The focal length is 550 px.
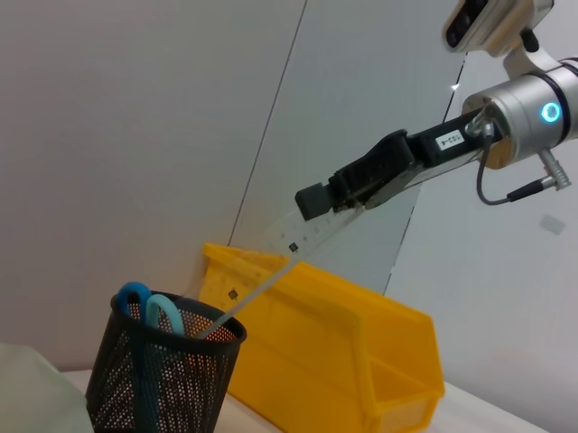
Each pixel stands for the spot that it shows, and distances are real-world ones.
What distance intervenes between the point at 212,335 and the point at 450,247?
567mm

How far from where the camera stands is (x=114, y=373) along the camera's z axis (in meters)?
0.301

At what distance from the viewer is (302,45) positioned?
560 millimetres

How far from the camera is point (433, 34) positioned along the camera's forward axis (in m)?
0.763

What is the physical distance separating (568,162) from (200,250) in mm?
542

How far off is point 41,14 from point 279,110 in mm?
254

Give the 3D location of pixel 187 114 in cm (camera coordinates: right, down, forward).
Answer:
(-8.1, -9.0, 47.0)

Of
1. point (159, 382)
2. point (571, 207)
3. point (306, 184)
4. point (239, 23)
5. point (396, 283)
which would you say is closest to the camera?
point (159, 382)

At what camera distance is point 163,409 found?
0.978 ft

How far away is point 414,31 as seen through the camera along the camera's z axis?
72.2cm

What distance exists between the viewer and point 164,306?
0.297m

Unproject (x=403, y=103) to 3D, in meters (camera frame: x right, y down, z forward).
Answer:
(0.164, -0.159, 0.754)

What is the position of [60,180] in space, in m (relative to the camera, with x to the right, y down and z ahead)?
(-0.160, -0.028, 0.400)

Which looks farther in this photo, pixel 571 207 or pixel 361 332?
pixel 571 207

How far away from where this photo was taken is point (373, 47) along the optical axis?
2.163ft

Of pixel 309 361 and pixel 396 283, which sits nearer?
pixel 309 361

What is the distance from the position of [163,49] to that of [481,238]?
0.571 m

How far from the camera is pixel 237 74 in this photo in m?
0.503

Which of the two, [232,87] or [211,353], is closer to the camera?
[211,353]

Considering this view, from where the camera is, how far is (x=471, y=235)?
827 mm

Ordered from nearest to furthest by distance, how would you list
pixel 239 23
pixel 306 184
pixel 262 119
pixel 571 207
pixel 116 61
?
pixel 116 61 → pixel 239 23 → pixel 262 119 → pixel 306 184 → pixel 571 207

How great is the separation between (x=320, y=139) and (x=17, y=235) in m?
0.346

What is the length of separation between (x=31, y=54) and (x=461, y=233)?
65.5 centimetres
